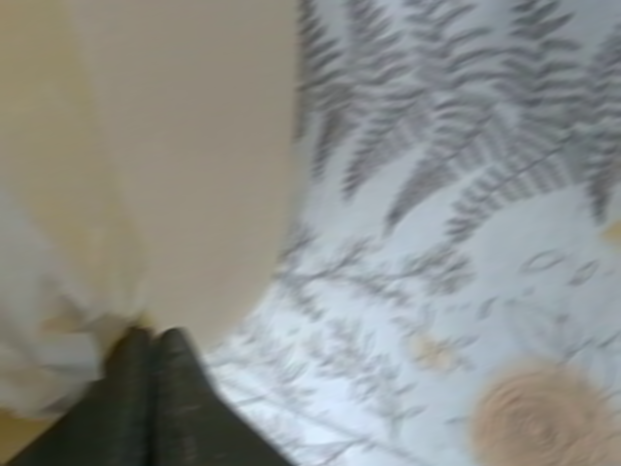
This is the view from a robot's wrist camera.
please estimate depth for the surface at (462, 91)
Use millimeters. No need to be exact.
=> about 293 mm
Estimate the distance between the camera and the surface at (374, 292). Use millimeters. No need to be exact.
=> about 301 mm
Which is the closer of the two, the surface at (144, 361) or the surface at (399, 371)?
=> the surface at (144, 361)
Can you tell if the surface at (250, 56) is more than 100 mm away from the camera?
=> yes
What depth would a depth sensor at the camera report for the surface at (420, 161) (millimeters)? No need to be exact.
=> about 296 mm
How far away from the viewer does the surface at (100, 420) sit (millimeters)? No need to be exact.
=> about 95 mm
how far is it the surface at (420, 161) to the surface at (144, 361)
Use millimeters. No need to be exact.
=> about 192 mm
